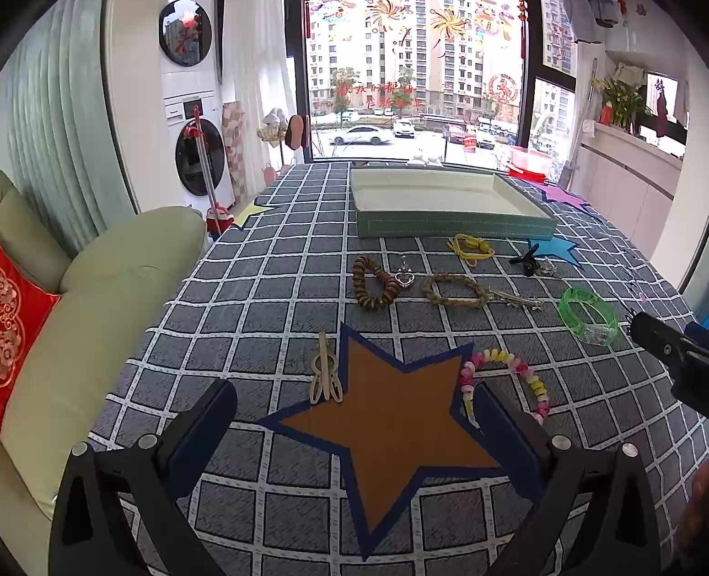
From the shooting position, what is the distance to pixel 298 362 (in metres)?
0.20

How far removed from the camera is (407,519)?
112 millimetres

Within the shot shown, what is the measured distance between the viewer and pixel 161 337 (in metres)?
0.22

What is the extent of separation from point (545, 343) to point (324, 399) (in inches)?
7.47

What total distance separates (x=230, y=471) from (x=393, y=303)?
186 millimetres

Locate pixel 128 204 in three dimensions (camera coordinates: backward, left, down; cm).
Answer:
(-68.5, 74.6, -28.7)

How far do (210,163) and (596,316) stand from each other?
1.96m

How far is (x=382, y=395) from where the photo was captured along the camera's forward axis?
0.582ft

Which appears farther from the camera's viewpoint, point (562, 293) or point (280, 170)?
point (280, 170)

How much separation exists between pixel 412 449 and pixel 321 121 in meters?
2.34

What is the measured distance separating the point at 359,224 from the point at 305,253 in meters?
0.07

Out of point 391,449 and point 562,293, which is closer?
point 391,449

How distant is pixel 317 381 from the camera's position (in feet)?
0.61

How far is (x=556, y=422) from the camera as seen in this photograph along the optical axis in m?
0.14

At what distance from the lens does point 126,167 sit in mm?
653

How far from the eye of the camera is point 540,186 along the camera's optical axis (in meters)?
0.57

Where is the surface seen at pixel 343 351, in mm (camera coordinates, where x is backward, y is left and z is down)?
(-207, 8, 47)

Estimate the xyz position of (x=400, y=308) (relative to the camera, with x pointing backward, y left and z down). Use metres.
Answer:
(-0.243, -0.040, 0.017)

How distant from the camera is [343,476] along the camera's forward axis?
135 mm

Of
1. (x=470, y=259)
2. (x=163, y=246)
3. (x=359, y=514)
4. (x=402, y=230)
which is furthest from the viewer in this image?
(x=163, y=246)

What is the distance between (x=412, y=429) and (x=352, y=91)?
7.526ft

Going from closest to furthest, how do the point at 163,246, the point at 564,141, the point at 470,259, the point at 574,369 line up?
the point at 574,369 → the point at 470,259 → the point at 163,246 → the point at 564,141

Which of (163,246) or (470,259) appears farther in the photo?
(163,246)
